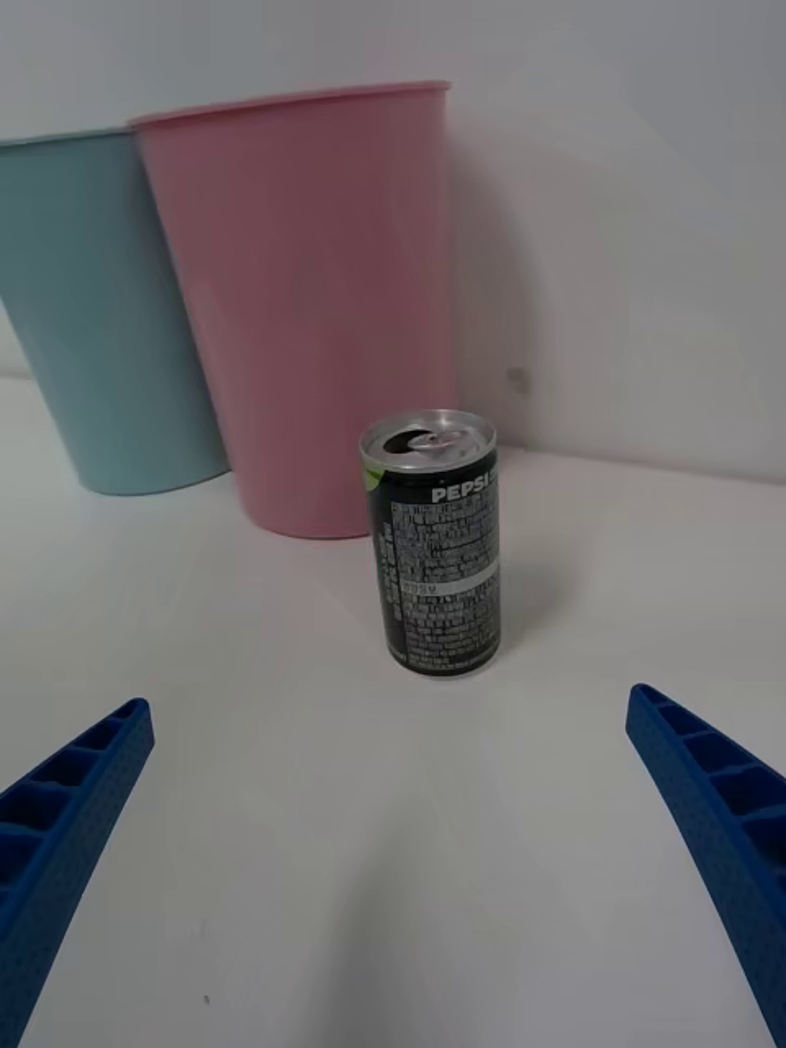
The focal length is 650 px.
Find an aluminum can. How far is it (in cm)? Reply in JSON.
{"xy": [436, 544], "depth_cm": 24.3}
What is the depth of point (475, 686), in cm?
27.2
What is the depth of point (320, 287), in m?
0.31
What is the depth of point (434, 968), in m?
0.18
